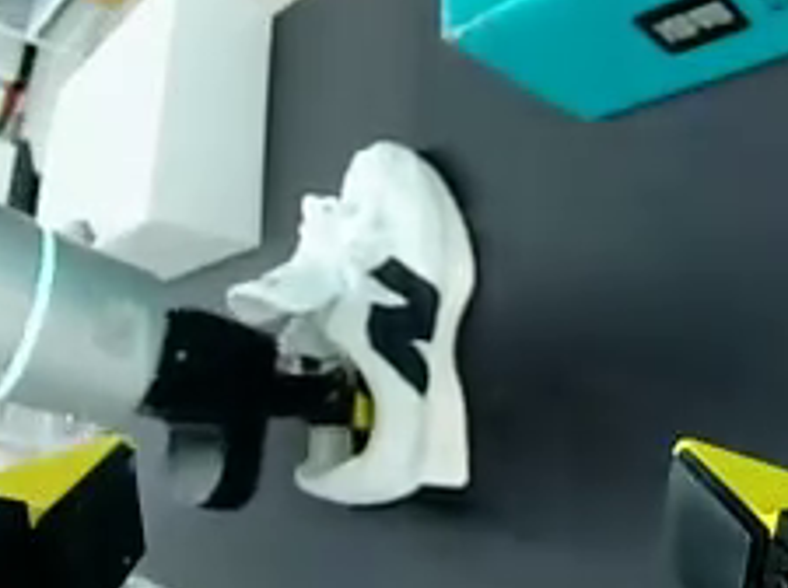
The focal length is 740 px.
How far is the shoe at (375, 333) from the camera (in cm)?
56.5
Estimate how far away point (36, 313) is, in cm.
32.4
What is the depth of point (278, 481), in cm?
67.7
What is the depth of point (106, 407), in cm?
36.0
